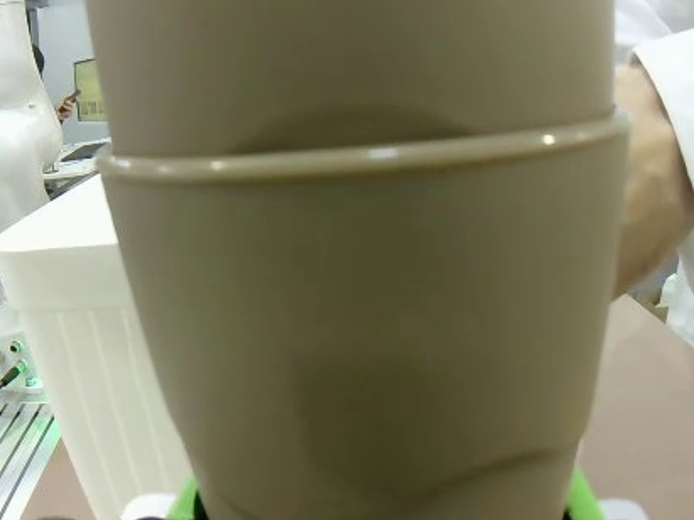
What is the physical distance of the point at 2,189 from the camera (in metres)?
0.675

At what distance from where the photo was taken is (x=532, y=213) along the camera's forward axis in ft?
0.205

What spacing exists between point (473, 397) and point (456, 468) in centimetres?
1.1

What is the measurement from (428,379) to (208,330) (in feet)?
0.086

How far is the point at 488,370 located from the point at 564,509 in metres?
0.046

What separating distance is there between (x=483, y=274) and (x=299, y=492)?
3.8cm

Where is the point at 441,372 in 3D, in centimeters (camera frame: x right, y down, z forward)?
(1.1, 1.3, 6.7)

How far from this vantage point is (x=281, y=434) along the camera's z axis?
7.3 cm

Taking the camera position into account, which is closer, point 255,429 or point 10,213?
point 255,429

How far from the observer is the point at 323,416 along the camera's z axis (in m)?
0.070

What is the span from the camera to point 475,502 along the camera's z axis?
0.254 feet

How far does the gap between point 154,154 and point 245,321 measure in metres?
0.022

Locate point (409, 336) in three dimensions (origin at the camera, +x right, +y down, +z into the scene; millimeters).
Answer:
(7, 8, 65)

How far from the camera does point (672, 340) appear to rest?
556mm

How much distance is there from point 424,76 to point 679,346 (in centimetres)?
59.5

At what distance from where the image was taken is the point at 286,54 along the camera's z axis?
0.056 m

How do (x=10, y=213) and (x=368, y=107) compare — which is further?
(x=10, y=213)

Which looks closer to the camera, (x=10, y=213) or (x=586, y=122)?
(x=586, y=122)

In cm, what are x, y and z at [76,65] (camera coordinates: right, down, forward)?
(-155.4, -111.6, 311.6)

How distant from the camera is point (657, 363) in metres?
0.517

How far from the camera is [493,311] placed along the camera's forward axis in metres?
0.066
